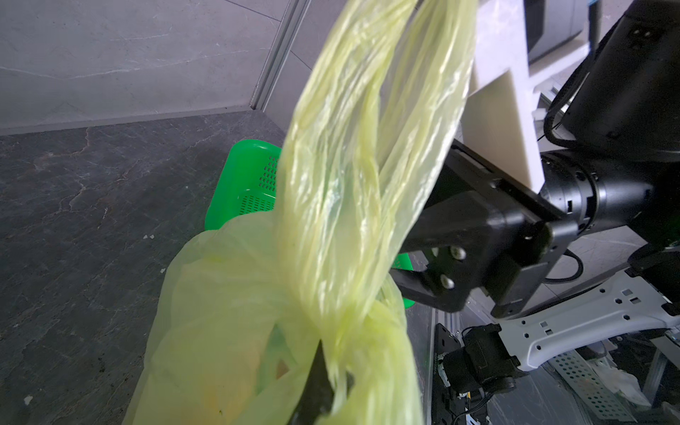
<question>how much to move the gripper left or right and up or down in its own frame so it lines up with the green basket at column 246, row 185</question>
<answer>0.184 meters to the left, 0.095 meters down</answer>
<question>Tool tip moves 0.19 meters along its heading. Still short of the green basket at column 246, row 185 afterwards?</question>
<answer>yep</answer>
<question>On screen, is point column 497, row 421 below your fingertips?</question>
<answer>yep</answer>
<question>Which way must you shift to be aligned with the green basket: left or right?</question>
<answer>left</answer>
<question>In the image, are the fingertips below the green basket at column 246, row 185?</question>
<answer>yep</answer>
